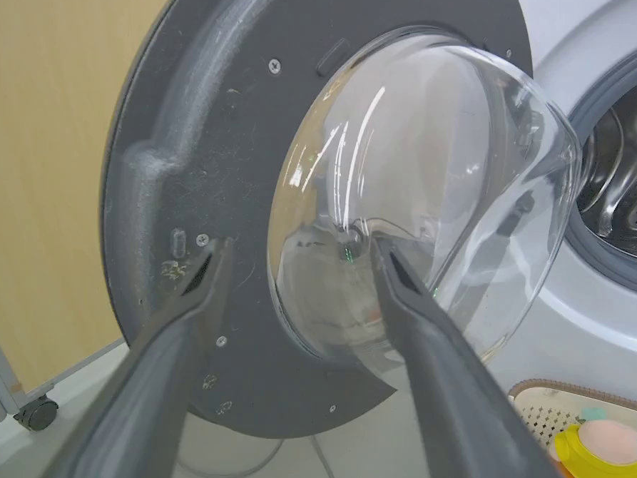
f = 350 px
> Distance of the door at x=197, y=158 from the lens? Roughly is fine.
roughly 19 cm
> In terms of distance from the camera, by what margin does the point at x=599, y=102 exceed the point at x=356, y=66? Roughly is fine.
roughly 18 cm
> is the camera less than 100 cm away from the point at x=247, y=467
yes
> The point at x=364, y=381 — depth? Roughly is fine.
roughly 36 cm
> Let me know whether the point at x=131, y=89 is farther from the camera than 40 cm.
no
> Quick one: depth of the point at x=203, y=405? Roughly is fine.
roughly 25 cm
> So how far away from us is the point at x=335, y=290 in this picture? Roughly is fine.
roughly 24 cm
